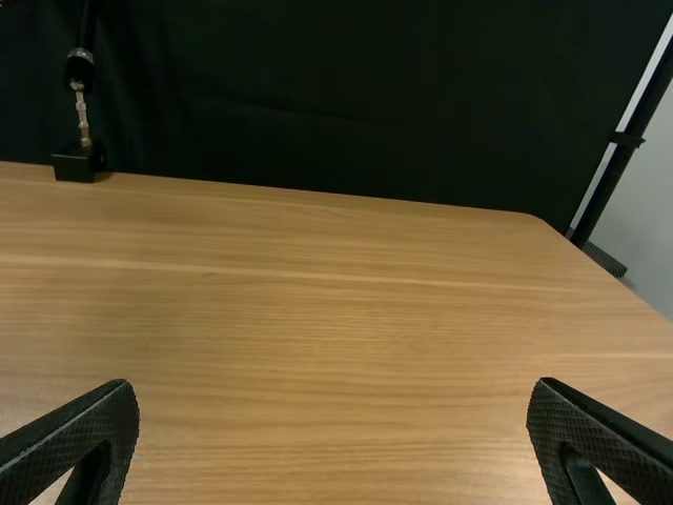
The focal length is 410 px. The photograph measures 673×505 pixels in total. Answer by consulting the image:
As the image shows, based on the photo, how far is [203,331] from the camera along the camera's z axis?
0.330m

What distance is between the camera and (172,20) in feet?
1.877

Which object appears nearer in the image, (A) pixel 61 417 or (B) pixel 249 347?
(A) pixel 61 417

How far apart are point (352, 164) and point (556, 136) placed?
0.357 metres

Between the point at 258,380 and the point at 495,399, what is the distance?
0.599 ft

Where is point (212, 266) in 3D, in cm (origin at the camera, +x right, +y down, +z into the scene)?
(-11.7, 1.2, 40.9)

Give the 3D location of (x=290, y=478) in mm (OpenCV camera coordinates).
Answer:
(-23, 131, 236)

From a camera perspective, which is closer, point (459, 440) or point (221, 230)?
point (459, 440)

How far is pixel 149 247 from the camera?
1.385ft

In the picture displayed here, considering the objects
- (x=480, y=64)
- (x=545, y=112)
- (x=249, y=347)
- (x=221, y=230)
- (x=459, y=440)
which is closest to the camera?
(x=459, y=440)

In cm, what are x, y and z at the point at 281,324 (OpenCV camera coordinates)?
(-4.2, 6.0, 35.1)

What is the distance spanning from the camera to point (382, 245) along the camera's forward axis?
50.2cm

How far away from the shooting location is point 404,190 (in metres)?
0.728

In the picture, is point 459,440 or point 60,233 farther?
point 60,233

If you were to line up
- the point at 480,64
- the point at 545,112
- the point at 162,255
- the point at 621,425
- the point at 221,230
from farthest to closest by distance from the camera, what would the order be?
the point at 545,112
the point at 480,64
the point at 221,230
the point at 162,255
the point at 621,425

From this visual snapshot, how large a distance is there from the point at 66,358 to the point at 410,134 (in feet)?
1.891

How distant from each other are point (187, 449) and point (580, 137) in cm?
76.7

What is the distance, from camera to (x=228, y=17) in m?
0.576

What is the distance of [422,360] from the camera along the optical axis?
0.339 m

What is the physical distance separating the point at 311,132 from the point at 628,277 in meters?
1.575

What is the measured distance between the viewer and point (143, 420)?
0.254 m

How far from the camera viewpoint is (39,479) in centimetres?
6.6

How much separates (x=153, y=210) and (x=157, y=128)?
22.1cm
